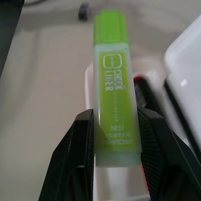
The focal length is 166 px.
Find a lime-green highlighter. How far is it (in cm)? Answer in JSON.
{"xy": [114, 88], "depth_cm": 9.5}
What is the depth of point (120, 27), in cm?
11.5
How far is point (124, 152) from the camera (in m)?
0.081
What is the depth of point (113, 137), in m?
0.084
